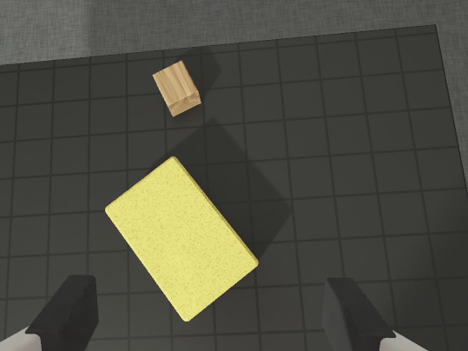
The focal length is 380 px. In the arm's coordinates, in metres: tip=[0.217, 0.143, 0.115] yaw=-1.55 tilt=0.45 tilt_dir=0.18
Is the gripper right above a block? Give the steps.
Block: at (177, 88)
Spot straight below the gripper: (225, 282)
Gap right in the image ~ -0.039 m
Gap up in the image ~ 0.147 m
Image right, in the arm's axes = (cos(yaw), sin(yaw)) = (cos(-1.55), sin(-1.55)) = (0.021, -1.000)
Image up, in the arm's axes = (-sin(yaw), cos(yaw)) = (1.000, 0.021)
Move = gap right * image right + gap up * image up = -0.039 * (0.021, -1.000) + 0.147 * (1.000, 0.021) = (0.146, 0.042) m
New position = tip + move = (0.217, 0.143) + (0.146, 0.042) = (0.363, 0.185) m
Distance to move = sqrt(0.146**2 + 0.042**2) = 0.152 m
Lined up (within 0.02 m)? 0.152 >= 0.02, so no
